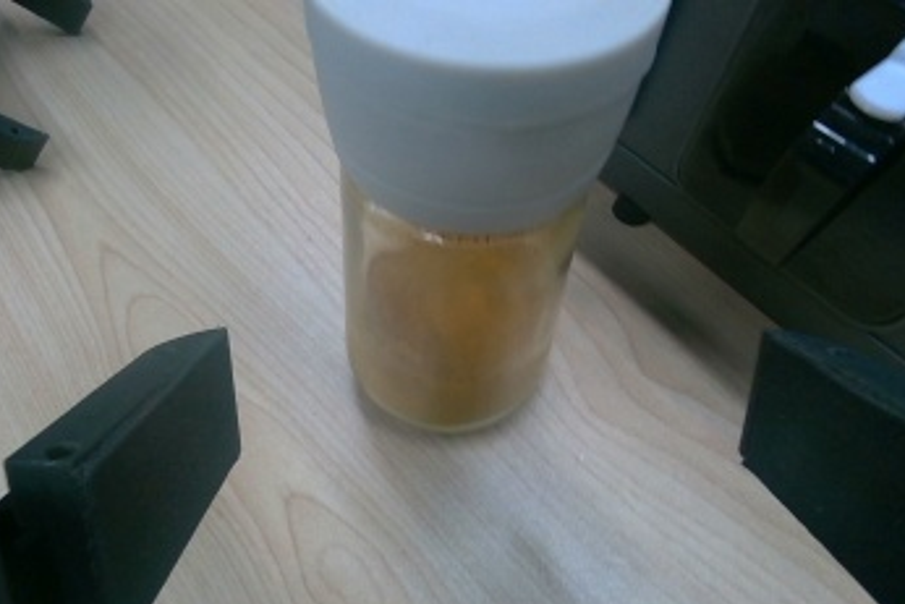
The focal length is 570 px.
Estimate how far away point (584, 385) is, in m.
0.183
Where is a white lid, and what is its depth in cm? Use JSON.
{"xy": [479, 87], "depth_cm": 7.1}
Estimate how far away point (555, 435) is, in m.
0.174
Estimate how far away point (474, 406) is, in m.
0.156
